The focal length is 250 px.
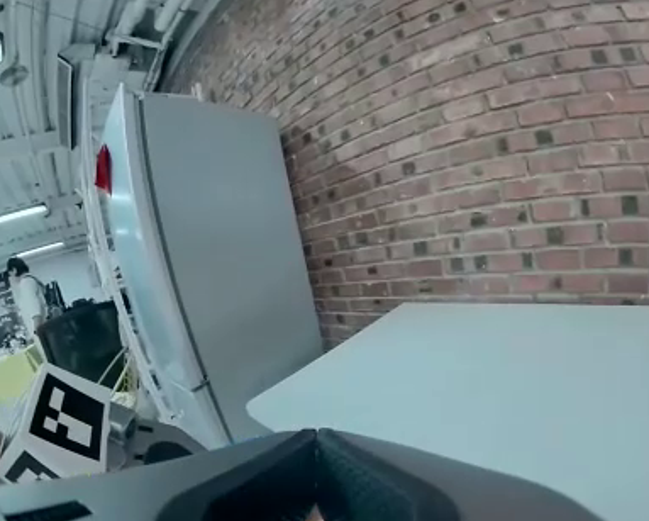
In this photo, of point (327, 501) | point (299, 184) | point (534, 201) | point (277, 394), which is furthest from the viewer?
point (299, 184)

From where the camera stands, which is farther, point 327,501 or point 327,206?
point 327,206

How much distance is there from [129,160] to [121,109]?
0.156 metres

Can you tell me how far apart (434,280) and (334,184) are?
476mm

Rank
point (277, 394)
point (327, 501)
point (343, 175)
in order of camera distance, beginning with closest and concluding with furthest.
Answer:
point (327, 501), point (277, 394), point (343, 175)

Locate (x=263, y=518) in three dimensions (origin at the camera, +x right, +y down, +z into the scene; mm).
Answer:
(-20, 83, 56)

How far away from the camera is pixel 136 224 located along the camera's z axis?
0.583 m

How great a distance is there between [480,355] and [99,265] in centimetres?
216.5

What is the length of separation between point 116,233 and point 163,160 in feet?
1.299

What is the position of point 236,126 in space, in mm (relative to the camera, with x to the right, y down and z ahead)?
(-288, -457, 821)

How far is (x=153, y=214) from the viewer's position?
59.0 cm

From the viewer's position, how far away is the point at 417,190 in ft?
2.421

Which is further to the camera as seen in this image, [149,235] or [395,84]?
[395,84]

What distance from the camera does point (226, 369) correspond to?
678 mm

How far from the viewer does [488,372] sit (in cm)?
33.8

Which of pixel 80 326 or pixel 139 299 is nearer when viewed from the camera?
pixel 139 299

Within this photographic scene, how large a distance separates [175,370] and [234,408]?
0.707 ft

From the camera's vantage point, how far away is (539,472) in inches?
5.82

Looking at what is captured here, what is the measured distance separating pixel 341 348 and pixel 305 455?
49.3 centimetres

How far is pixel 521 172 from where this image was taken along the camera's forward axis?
55.4 cm

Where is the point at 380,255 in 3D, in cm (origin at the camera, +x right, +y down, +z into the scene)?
(18.6, -2.0, 85.5)

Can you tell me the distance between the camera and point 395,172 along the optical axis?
0.772 meters

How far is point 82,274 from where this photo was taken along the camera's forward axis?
17.274ft
